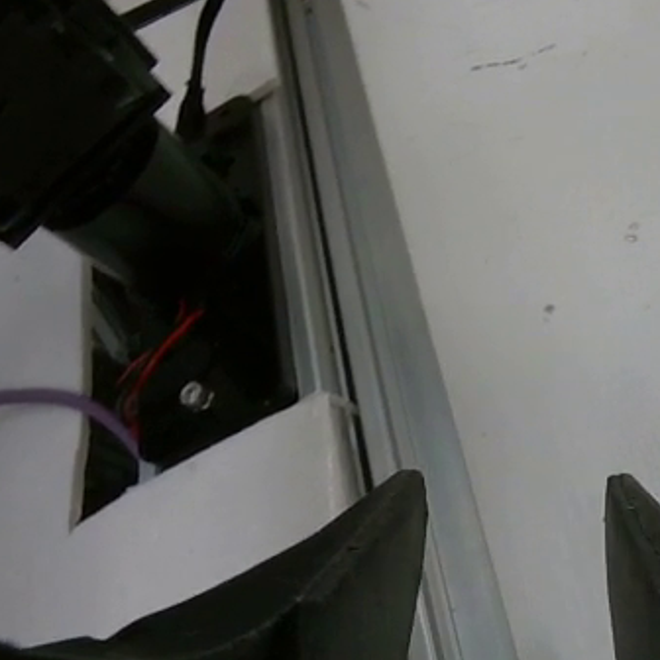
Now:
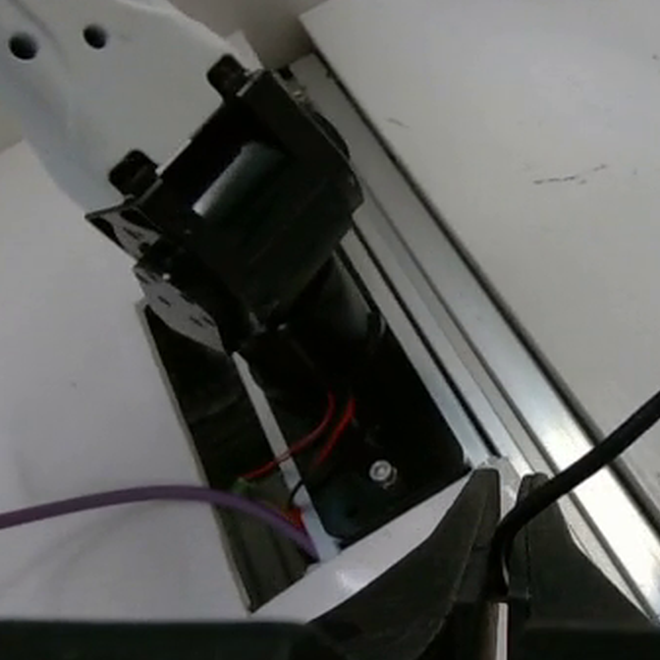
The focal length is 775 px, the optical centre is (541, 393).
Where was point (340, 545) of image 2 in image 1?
[155, 470]
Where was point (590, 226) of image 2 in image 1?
[514, 120]
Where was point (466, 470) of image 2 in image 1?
[292, 401]
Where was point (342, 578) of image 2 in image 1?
[148, 507]
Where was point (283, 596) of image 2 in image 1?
[100, 517]
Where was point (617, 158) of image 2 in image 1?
[571, 34]
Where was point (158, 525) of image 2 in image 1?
[35, 427]
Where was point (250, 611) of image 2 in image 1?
[73, 528]
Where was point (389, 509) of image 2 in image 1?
[211, 438]
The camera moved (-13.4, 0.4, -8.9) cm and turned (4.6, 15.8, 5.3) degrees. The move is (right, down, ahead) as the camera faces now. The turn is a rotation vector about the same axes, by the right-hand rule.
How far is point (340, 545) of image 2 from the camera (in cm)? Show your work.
Match in image 1: (155, 470)
Lens distortion: small
Without the rotation = (155, 470) rotated by (-4.6, -15.8, -5.3) degrees = (-158, 612)
Disparity in x = -158 - 340 = -498 px
Pixels from centre = -158 - 541 = -699 px
Depth = (focal length * move right - pixels from centre * move ahead) / disparity = (775 * (-13.4) - (-699) * (-8.9)) / (-498) = (-10385 - 6221.1) / (-498) = -16606.1 / (-498) = 33.3 cm
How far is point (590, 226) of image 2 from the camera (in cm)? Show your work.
Match in image 1: (514, 120)
Lens distortion: small
Without the rotation = (514, 120) rotated by (-4.6, -15.8, -5.3) degrees = (272, 190)
Disparity in x = 272 - 590 = -318 px
Pixels from centre = 272 - 541 = -269 px
Depth = (focal length * move right - pixels from centre * move ahead) / disparity = (775 * (-13.4) - (-269) * (-8.9)) / (-318) = (-10385 - 2394.1) / (-318) = -12779.1 / (-318) = 40.2 cm
